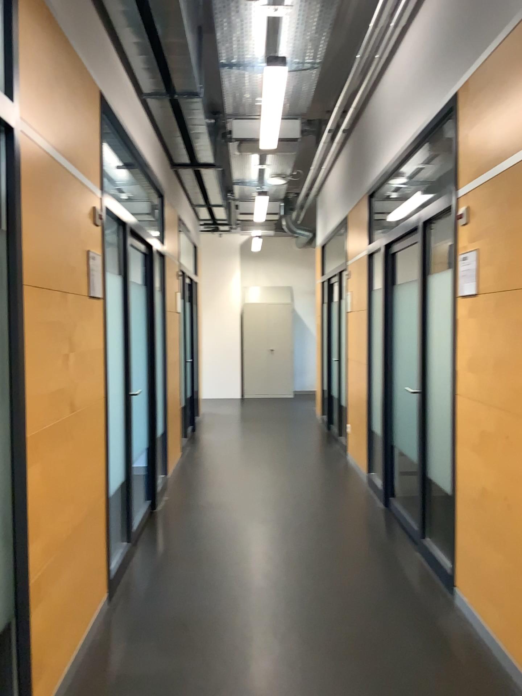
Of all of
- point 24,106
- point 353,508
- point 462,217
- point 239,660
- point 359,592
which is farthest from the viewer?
point 353,508

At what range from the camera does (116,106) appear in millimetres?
3275

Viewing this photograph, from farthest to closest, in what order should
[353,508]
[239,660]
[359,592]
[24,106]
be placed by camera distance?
[353,508] → [359,592] → [239,660] → [24,106]

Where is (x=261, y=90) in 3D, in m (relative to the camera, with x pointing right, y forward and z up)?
(-0.01, 4.36, 1.93)

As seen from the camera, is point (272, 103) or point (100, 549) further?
point (272, 103)

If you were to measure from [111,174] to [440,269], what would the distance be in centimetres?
192

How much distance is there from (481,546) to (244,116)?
3859 millimetres

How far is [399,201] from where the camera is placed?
4.00 metres

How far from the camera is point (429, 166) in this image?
334cm

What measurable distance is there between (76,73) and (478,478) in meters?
2.51

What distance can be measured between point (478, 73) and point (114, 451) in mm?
2669

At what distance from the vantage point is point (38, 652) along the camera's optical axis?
2023mm

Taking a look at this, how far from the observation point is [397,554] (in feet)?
11.8

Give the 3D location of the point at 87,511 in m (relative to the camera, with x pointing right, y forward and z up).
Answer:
(-0.80, 2.63, -0.75)

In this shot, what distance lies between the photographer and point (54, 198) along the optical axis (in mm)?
2201

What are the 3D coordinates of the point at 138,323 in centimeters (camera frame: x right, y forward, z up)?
(-87, 407, 16)

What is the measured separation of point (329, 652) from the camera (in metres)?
2.54

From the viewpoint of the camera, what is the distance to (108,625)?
2.78 m

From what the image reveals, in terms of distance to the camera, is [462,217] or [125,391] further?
[125,391]

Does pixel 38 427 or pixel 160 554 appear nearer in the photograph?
pixel 38 427

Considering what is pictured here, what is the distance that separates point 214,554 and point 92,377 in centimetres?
150

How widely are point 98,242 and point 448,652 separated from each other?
2.48 metres

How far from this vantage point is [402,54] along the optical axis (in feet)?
12.6
